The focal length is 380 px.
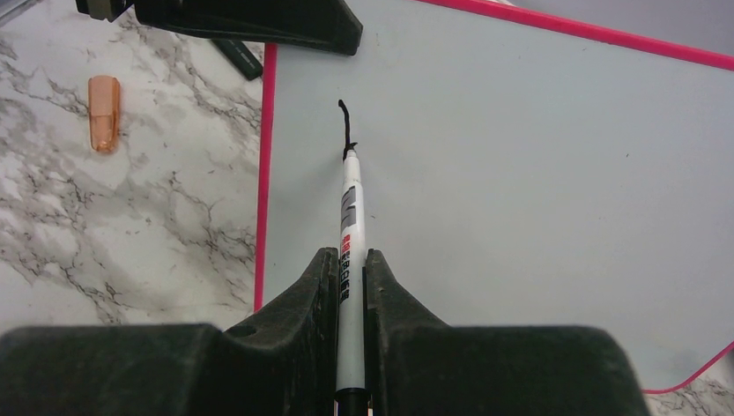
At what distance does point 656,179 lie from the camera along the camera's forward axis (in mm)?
231

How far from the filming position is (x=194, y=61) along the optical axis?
0.432 meters

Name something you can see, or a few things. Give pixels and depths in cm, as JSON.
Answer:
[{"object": "short black stroke", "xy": [347, 124], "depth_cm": 20.0}, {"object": "orange cap", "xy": [104, 112], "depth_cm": 37.8}, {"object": "white marker", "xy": [350, 217], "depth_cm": 15.8}]

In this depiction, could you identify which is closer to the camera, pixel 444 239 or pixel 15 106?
pixel 444 239

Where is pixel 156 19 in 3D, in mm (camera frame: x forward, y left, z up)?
(145, 81, 72)

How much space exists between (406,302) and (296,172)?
14.1 cm

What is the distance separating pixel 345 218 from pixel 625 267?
9.09 inches

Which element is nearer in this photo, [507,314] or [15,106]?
[507,314]

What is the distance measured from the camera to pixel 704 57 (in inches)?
7.45

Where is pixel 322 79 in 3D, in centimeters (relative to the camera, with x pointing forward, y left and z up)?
(18.8, 2.2, 6.3)

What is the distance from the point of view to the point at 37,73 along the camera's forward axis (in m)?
0.391

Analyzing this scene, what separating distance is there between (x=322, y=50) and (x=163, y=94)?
0.309 metres

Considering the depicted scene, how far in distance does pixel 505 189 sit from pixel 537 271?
80 mm

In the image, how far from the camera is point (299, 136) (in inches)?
8.03

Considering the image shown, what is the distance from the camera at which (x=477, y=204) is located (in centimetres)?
23.6

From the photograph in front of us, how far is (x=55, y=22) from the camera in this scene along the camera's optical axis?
0.414 meters

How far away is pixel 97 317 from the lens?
329 mm

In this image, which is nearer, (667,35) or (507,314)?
(507,314)
